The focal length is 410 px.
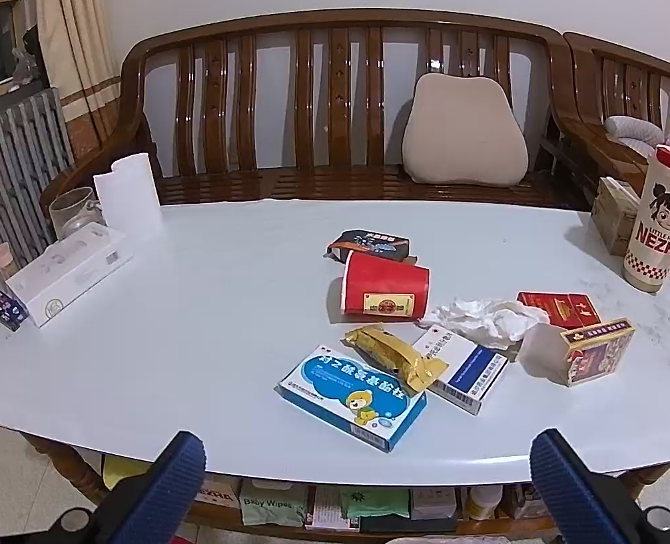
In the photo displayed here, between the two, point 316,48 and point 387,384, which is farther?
point 316,48

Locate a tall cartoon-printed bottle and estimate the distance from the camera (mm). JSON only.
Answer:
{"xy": [663, 219], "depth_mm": 379}

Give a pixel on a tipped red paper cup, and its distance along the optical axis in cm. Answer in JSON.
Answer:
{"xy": [385, 291], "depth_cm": 40.0}

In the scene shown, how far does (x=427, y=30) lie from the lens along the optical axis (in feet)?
4.14

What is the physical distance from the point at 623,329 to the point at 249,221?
0.54 m

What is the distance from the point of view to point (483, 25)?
1202mm

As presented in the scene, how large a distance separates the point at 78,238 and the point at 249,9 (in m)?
1.19

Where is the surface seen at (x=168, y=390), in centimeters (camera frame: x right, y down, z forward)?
(-16.6, 11.2, 36.6)

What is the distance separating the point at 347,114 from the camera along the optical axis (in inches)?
54.09

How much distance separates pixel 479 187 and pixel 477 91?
344 mm

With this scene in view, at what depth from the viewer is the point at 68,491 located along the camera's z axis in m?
0.75

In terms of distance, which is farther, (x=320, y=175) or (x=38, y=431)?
(x=320, y=175)

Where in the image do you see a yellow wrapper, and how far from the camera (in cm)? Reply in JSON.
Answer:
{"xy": [394, 351], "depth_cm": 33.5}

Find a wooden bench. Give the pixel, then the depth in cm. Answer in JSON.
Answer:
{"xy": [343, 89], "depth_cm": 135.4}

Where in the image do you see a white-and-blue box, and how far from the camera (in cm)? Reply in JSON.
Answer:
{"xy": [463, 369], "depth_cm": 33.8}

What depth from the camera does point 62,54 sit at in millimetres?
1034

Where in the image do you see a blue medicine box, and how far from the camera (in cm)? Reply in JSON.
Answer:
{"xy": [355, 397], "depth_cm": 32.1}

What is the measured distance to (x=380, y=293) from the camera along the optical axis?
1.311ft

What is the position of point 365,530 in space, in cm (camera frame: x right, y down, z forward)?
(4.0, 38.7, 52.6)

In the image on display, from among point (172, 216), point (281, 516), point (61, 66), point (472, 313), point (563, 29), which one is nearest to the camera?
point (472, 313)

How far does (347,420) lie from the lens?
305mm

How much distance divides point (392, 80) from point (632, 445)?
1398 mm

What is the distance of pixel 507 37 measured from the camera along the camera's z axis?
122.5 centimetres
